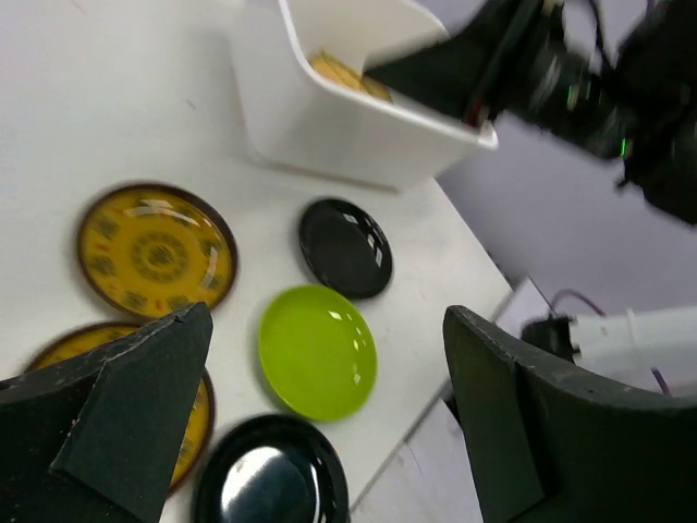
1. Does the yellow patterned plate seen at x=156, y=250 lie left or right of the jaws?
Left.
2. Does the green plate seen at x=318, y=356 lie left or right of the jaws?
Left.
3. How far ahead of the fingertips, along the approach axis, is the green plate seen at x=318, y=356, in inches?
About 5.5 inches.
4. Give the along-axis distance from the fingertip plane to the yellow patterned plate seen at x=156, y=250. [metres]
About 0.193 metres.
